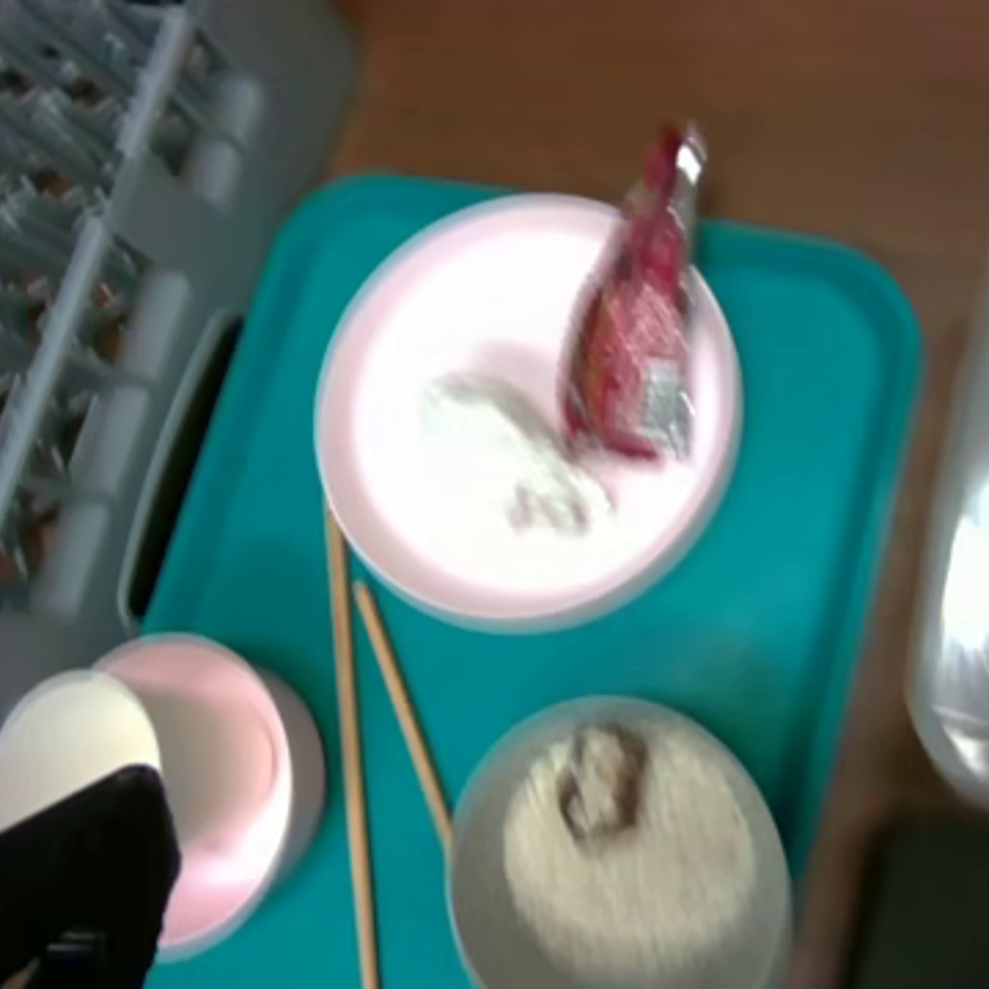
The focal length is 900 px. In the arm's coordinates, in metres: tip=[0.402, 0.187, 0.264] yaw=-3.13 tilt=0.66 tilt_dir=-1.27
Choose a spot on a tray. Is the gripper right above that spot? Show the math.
Tray: pixel (729, 644)
Where the gripper would land: (740, 715)
Offset right in the picture ≈ -0.004 m
Offset up in the picture ≈ 0.027 m
Picture right, in the arm's axes = (cos(yaw), sin(yaw)) = (cos(-3.13), sin(-3.13)) = (-1.000, -0.012)
Picture up, in the arm's axes = (-sin(yaw), cos(yaw)) = (0.012, -1.000)
Move = offset right · picture right + offset up · picture up = -0.004 · (-1.000, -0.012) + 0.027 · (0.012, -1.000) = (0.004, -0.027) m
Target = tip + move = (0.402, 0.187) + (0.004, -0.027) = (0.406, 0.160) m
Length of the move = √(0.004² + (-0.027)²) = 0.027 m
Lined up (within 0.02 m)? 0.027 ≥ 0.02, so no
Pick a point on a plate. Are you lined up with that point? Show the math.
Plate: pixel (462, 311)
Where the gripper would land: (740, 715)
Offset right in the picture ≈ -0.121 m
Offset up in the picture ≈ 0.176 m
Picture right, in the arm's axes = (cos(yaw), sin(yaw)) = (cos(-3.13), sin(-3.13)) = (-1.000, -0.012)
Picture up, in the arm's axes = (-sin(yaw), cos(yaw)) = (0.012, -1.000)
Move = offset right · picture right + offset up · picture up = -0.121 · (-1.000, -0.012) + 0.176 · (0.012, -1.000) = (0.123, -0.175) m
Target = tip + move = (0.402, 0.187) + (0.123, -0.175) = (0.525, 0.012) m
Length of the move = √(0.123² + (-0.175)²) = 0.214 m
Lined up (within 0.02 m)? 0.214 ≥ 0.02, so no
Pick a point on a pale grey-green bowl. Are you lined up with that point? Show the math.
Pale grey-green bowl: pixel (484, 949)
Where the gripper would land: (740, 715)
Offset right in the picture ≈ -0.089 m
Offset up in the picture ≈ -0.081 m
Picture right, in the arm's axes = (cos(yaw), sin(yaw)) = (cos(-3.13), sin(-3.13)) = (-1.000, -0.012)
Picture up, in the arm's axes = (-sin(yaw), cos(yaw)) = (0.012, -1.000)
Move = offset right · picture right + offset up · picture up = -0.089 · (-1.000, -0.012) + (-0.081) · (0.012, -1.000) = (0.088, 0.082) m
Target = tip + move = (0.402, 0.187) + (0.088, 0.082) = (0.490, 0.269) m
Length of the move = √(0.088² + 0.082²) = 0.120 m
Lined up (within 0.02 m)? 0.120 ≥ 0.02, so no
